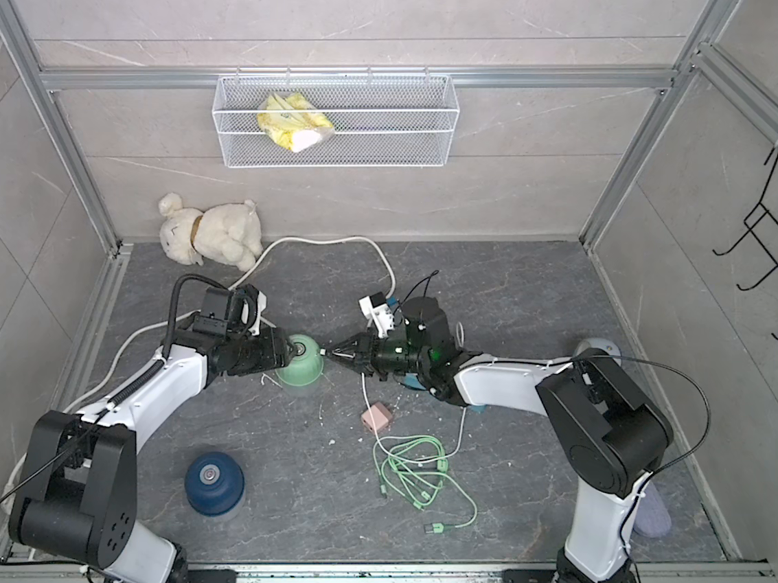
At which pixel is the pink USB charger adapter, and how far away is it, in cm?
(378, 417), 91.5 cm
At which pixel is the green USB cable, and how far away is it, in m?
(415, 465), 0.880 m
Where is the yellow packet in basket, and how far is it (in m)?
(290, 119), 0.870 m
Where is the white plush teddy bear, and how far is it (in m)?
(224, 233), 1.110 m
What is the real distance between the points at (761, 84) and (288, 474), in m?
0.99
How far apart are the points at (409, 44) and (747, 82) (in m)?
0.54
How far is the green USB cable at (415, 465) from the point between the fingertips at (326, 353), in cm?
25.0
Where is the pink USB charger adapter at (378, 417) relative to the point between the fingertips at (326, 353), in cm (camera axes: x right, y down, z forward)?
9.4, 11.9, 2.5
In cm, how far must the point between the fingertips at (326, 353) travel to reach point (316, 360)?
2.2
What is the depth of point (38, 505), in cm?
45.4
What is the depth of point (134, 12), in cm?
86.4
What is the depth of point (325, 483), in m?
0.86
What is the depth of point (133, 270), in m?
1.19
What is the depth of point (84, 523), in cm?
44.6
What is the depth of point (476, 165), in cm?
110.5
